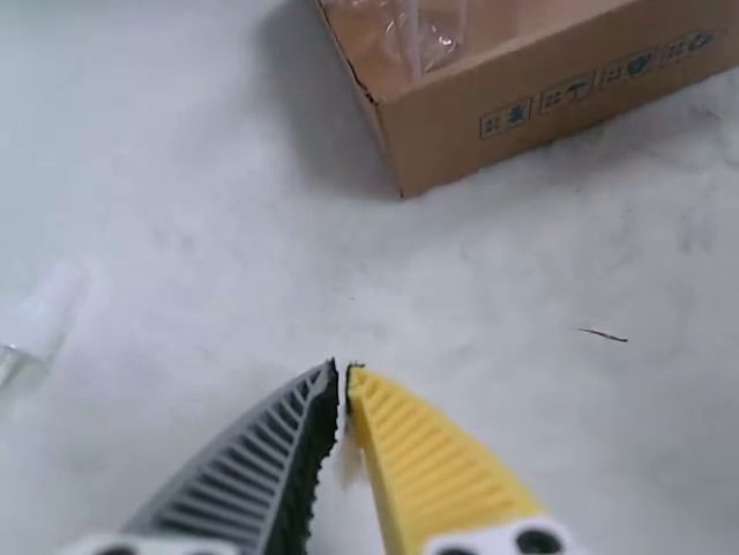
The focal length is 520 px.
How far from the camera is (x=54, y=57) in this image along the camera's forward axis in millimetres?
277

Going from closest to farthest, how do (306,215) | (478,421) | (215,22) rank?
1. (478,421)
2. (306,215)
3. (215,22)

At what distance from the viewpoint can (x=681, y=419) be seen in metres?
0.144

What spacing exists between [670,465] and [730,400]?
25 mm

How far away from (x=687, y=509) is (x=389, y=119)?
13.3 centimetres

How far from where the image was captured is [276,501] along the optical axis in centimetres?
8.9

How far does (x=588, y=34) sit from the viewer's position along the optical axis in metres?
0.147

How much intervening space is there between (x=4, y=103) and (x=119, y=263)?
13.9 centimetres

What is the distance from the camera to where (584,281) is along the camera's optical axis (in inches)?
6.50

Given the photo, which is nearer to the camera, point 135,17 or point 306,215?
point 306,215

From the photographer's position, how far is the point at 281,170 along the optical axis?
0.211m

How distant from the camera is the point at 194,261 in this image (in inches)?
7.98

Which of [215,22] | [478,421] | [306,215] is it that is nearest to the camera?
[478,421]

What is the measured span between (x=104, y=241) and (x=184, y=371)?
0.073m

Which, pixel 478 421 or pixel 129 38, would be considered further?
pixel 129 38

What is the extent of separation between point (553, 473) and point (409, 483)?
2.73 inches

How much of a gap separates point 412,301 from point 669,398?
0.261 ft

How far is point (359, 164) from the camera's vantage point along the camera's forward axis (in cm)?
20.3

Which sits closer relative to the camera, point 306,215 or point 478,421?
point 478,421

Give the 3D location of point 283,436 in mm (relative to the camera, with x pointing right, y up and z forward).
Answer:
(-18, -32, 106)

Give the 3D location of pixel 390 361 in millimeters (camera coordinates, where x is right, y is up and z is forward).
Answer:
(7, -26, 169)

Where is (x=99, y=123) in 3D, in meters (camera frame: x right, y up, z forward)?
(-0.128, 0.074, 0.247)

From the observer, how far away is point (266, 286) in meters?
0.191
